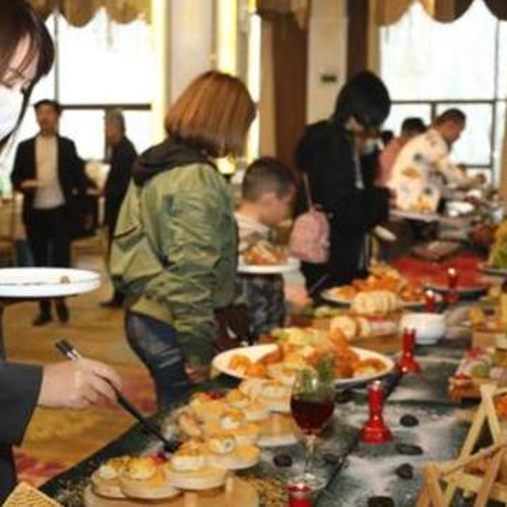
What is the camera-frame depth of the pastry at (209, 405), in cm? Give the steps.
Edge pixels: (188, 406), (229, 406)
Actual size across the view ≈ 7.4 cm
Size in the image = 229 − 188 = 41 px
Focal length ≈ 960 px
Distance from the camera = focal length × actual size / size in the image = 960 × 7.4 / 41 = 173.3 cm
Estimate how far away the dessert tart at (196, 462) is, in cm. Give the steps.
Edge pixels: (165, 469), (227, 469)
Actual size across the view ≈ 9.1 cm
Size in the image = 227 − 165 = 62 px
Distance from the camera = focal length × actual size / size in the image = 960 × 9.1 / 62 = 140.9 cm
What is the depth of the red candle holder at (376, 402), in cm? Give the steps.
Edge pixels: (376, 380), (376, 444)
Actual size across the view ≈ 12.0 cm
Size in the image = 444 − 380 = 64 px
Distance from the camera = focal length × actual size / size in the image = 960 × 12.0 / 64 = 180.0 cm
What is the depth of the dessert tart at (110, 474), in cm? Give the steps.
Edge pixels: (112, 457), (112, 498)
Actual size across the view ≈ 6.0 cm
Size in the image = 498 − 457 = 41 px
Distance from the camera = focal length × actual size / size in the image = 960 × 6.0 / 41 = 140.5 cm
